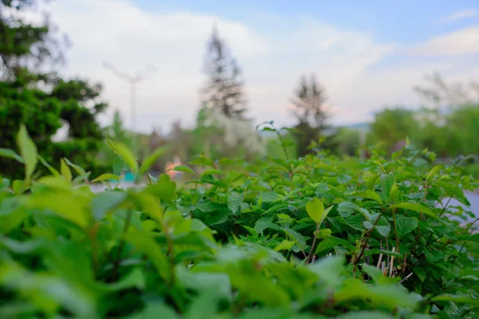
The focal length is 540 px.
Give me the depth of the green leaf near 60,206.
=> I'd say 0.59m.
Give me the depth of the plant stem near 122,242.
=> I'd say 0.66m.
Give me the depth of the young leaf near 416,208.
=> I'd say 0.78m.
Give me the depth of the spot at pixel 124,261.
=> I'd say 0.67m.
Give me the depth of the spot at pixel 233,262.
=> I'd say 0.61m.
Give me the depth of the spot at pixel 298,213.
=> I'd say 1.13m.
